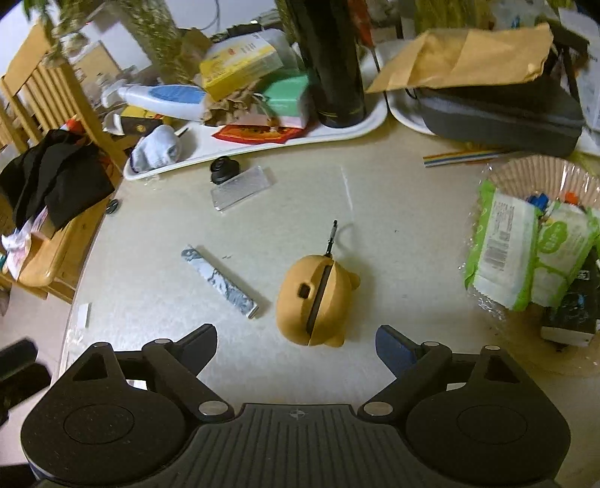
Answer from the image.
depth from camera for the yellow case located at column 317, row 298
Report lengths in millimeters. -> 199
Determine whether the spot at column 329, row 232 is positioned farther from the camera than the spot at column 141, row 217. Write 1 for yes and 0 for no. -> 0
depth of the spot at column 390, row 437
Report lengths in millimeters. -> 46
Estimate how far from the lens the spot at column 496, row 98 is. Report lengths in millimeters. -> 182
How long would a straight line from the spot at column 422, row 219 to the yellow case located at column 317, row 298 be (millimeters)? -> 132
